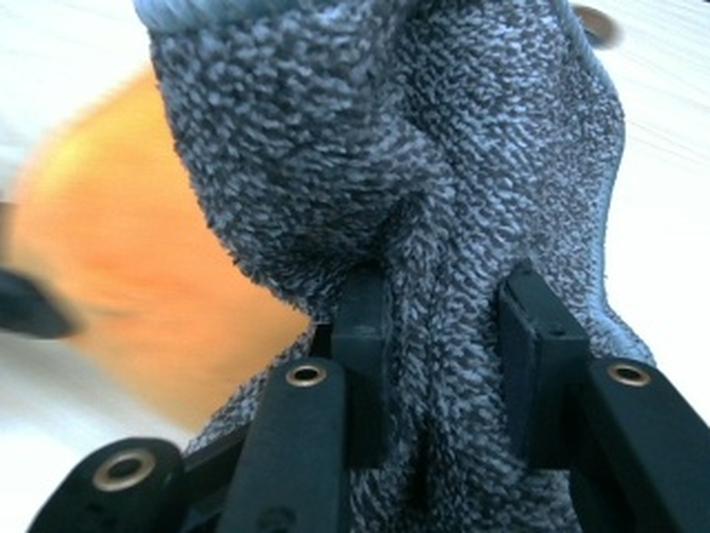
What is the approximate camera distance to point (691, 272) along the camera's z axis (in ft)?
0.791

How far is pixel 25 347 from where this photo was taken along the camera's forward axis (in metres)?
0.228

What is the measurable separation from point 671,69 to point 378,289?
0.346 metres

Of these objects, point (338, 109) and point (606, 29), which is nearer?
point (338, 109)

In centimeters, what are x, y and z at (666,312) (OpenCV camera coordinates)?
(15.8, 2.3, 23.0)

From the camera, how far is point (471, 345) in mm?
83

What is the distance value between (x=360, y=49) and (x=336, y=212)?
25mm

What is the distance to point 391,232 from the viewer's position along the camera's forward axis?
8.7 centimetres

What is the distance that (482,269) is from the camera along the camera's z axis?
0.281ft

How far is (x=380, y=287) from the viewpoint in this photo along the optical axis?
85 millimetres

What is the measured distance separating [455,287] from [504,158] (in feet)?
0.082

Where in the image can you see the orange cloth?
[114,267]

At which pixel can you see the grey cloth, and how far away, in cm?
(404, 143), 7.8 cm

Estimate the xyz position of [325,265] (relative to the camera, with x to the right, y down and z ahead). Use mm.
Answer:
(-5, 0, 92)

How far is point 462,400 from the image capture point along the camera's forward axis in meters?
0.081

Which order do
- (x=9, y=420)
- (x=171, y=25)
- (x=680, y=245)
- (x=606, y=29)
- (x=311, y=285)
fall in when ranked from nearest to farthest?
(x=171, y=25), (x=311, y=285), (x=9, y=420), (x=680, y=245), (x=606, y=29)

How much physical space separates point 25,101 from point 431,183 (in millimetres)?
311

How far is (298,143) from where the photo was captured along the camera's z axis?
71 millimetres

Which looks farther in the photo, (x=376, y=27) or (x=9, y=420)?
(x=9, y=420)
